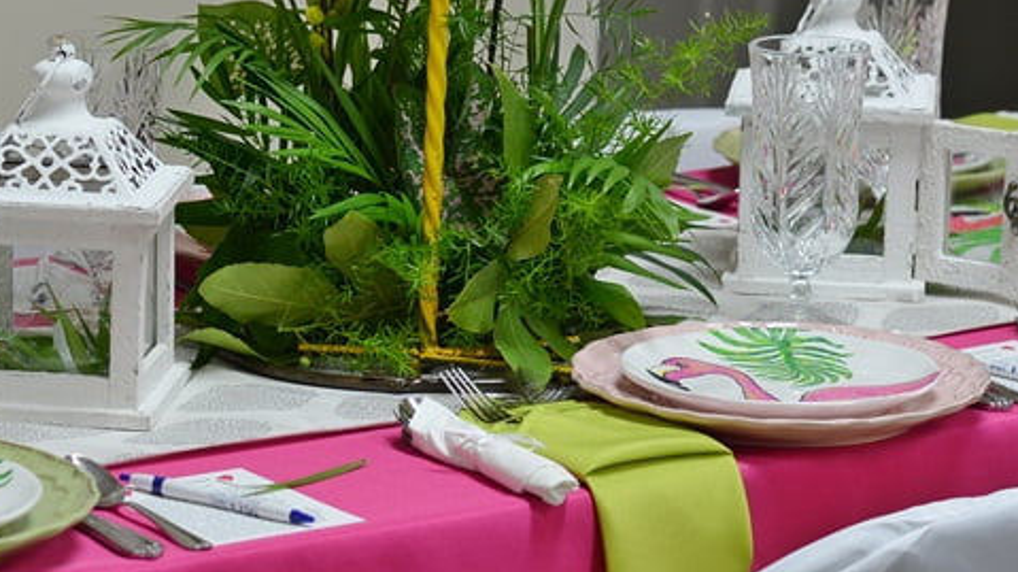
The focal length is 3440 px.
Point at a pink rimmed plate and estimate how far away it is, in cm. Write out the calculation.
Pixel: (785, 428)
Opposite edges: (577, 381), (972, 402)
Size in pixels = √((972 - 577)² + (402 - 381)²) = 396 px
True size ≈ 25.9 cm
Distance from the camera = focal length · true size / size in pixels = 3440 · 25.9 / 396 = 225.0 cm
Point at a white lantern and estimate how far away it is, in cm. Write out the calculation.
Pixel: (81, 266)
Opposite edges: (64, 41), (81, 424)
Size in pixels = √((81 - 64)² + (424 - 41)²) = 383 px
True size ≈ 25.1 cm
Distance from the camera = focal length · true size / size in pixels = 3440 · 25.1 / 383 = 225.4 cm
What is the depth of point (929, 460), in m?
2.24
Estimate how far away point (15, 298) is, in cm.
228.7
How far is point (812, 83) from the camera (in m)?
2.45
